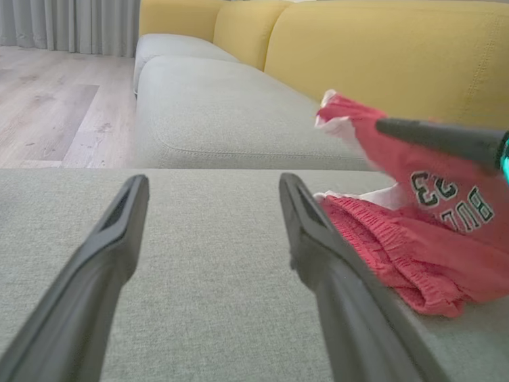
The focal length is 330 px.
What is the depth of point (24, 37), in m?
3.267
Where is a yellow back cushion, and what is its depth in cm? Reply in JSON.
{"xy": [424, 57], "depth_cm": 73.8}
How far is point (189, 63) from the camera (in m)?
1.304
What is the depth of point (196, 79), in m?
1.020
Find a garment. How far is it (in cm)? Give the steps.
Location: (453, 247)
Opposite edges: (322, 106), (505, 295)
Size in pixels = sqrt((505 - 322)^2 + (295 - 106)^2) = 263 px
Real size: about 19.8 cm
Distance = focal length * real size / size in pixels = 330 * 19.8 / 263 = 24.8 cm
